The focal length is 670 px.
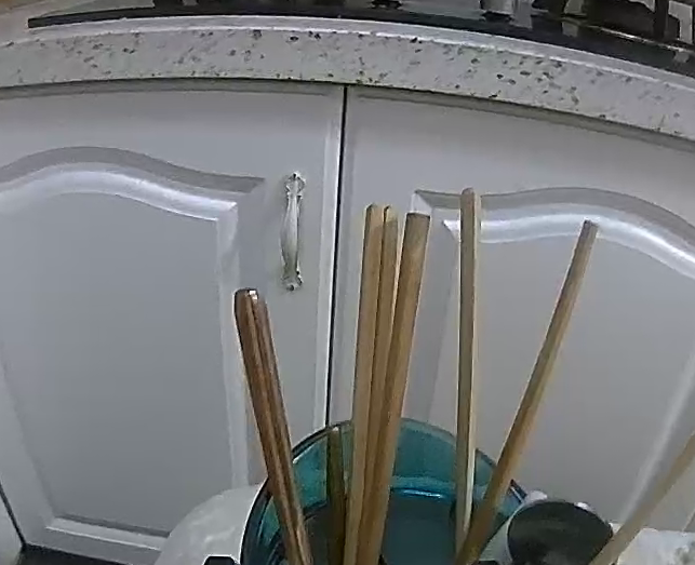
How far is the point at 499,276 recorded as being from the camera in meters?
0.565

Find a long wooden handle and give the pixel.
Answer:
(657,488)

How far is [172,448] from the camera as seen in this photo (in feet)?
2.349

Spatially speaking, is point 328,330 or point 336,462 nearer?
point 336,462

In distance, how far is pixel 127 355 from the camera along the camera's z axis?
2.153 feet

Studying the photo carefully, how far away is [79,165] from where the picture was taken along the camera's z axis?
556 millimetres

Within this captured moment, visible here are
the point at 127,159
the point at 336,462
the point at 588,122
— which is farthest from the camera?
the point at 127,159

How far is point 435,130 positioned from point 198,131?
189mm

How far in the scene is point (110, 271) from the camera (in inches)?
23.93

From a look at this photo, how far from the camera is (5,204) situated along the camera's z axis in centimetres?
58.1

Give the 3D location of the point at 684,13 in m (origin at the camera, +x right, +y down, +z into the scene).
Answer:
(0.407, -0.354, 0.705)

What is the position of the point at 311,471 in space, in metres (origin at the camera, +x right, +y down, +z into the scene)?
(-0.014, 0.072, 0.246)

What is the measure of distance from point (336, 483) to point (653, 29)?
0.654 meters

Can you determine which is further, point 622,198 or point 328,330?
point 328,330

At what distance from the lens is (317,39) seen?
464mm

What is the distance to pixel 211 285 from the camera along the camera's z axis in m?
0.603

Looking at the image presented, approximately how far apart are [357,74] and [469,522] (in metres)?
0.339

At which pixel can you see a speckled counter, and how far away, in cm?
(359, 63), 47.0 cm

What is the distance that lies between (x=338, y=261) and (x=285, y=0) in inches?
10.94
